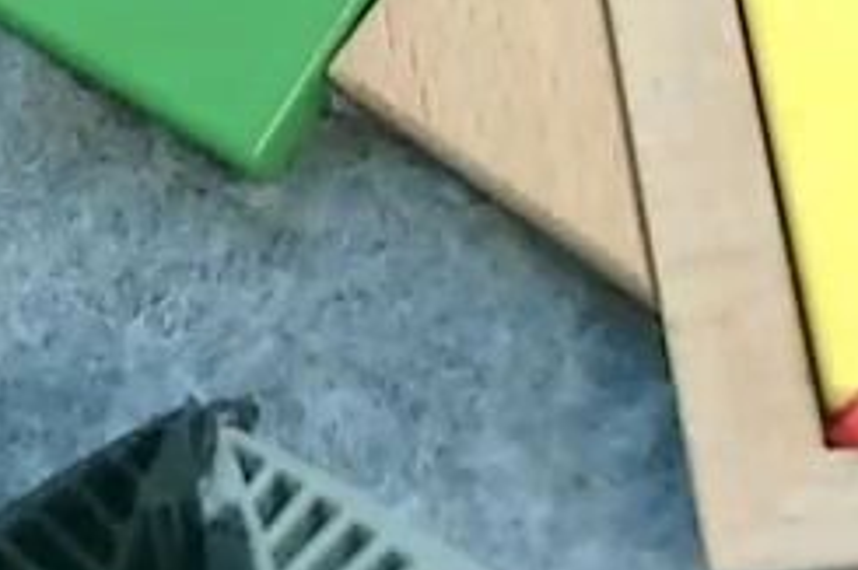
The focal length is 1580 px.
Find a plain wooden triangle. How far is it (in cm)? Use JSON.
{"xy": [481, 50], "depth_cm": 13.4}
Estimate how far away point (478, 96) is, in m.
0.133
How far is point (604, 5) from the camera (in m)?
0.132
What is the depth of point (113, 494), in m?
0.120
